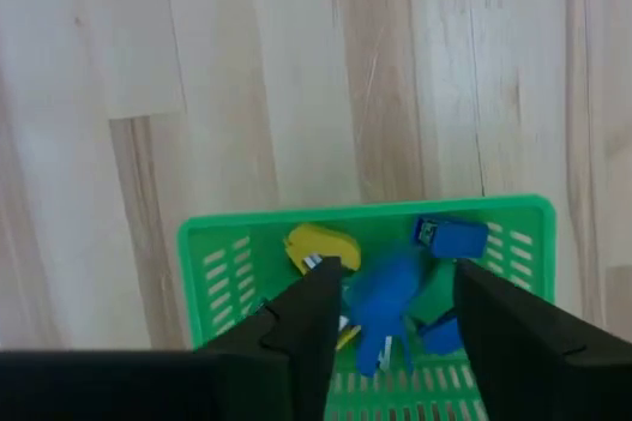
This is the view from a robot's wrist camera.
How far does the green basket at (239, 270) sit to either side of the jaws? Reply in plain English.
For the green basket: 7.2 centimeters to the left.
Ignoring left-right and up-down, how far ahead of the fingers along the gripper's axis is the green basket? Reply in plain English.
Estimated 7.6 centimeters.
